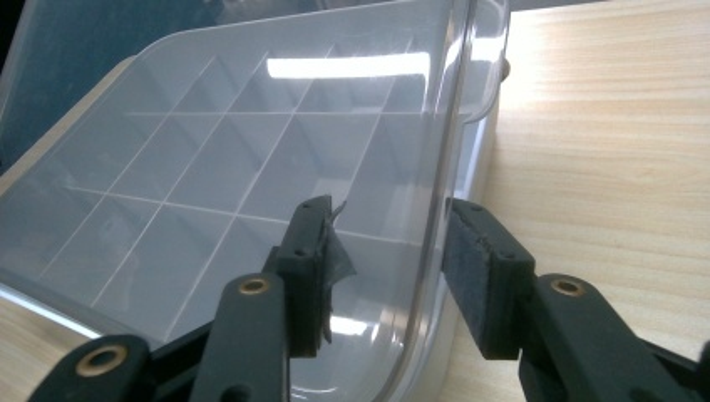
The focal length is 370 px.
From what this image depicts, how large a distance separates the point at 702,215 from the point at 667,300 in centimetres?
5.5

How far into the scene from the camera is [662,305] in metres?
0.172

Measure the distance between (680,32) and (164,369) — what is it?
1.205 feet

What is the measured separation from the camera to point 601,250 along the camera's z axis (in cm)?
19.4

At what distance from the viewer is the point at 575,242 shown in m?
0.200

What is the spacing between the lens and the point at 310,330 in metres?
0.077

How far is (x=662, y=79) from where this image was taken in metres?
0.244

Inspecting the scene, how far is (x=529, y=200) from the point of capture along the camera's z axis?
223 mm

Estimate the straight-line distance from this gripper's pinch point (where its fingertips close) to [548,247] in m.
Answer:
0.137

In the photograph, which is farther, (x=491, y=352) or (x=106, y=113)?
(x=106, y=113)

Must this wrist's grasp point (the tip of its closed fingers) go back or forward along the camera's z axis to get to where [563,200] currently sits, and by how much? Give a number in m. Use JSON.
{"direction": "forward", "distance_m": 0.104}

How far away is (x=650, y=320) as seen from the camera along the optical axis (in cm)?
17.0

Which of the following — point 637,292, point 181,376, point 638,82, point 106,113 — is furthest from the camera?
point 106,113

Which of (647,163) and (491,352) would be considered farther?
(647,163)

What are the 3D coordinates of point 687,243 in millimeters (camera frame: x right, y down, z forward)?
(169, 22, 183)

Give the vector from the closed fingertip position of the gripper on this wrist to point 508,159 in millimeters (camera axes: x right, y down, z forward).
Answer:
(94, -34, 131)

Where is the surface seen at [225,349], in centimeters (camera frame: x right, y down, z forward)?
(-1.9, 2.2, 5.4)

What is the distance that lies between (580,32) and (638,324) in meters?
0.235

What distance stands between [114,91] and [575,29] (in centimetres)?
37.9

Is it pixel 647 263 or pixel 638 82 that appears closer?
pixel 647 263

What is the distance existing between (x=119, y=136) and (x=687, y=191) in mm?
373

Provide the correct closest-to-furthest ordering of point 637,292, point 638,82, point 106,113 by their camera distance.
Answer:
point 637,292, point 638,82, point 106,113

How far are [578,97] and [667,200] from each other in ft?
0.307

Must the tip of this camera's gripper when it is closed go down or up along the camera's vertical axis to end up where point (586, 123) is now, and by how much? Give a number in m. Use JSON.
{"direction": "up", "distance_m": 0.059}

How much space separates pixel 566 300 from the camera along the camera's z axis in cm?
6.5

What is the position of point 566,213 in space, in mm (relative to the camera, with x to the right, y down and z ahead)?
(124, 8, 211)

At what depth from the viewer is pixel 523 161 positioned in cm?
24.0
